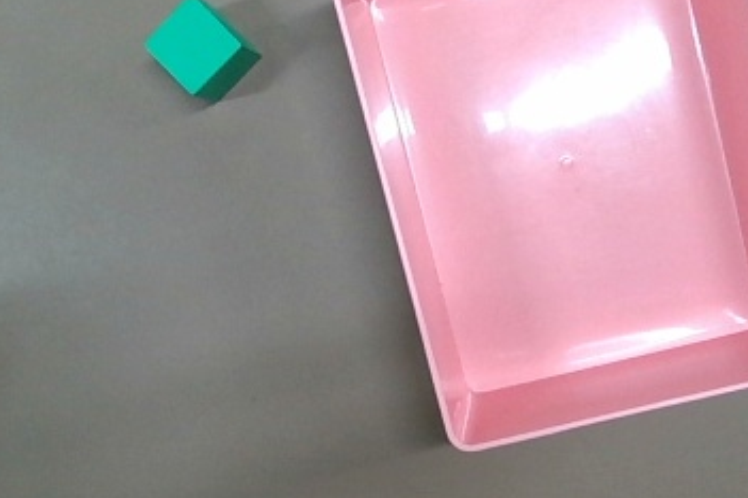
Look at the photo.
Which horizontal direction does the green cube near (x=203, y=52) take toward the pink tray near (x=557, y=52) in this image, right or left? Right
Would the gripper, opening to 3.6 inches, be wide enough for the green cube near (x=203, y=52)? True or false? True
